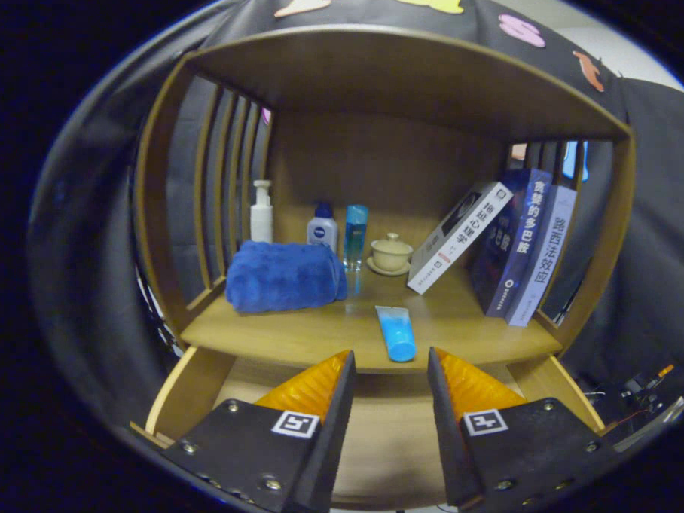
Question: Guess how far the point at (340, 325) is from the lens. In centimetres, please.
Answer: That's 31.6 cm.

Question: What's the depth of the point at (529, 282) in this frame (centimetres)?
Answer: 26.7 cm, roughly.

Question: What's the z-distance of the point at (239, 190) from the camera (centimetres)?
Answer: It's roughly 40.1 cm from the lens.

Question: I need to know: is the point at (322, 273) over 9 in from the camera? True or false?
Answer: true

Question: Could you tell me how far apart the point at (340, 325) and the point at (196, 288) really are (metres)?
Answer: I get 0.506 m.

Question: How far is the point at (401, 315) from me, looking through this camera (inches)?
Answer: That's 12.0 in.

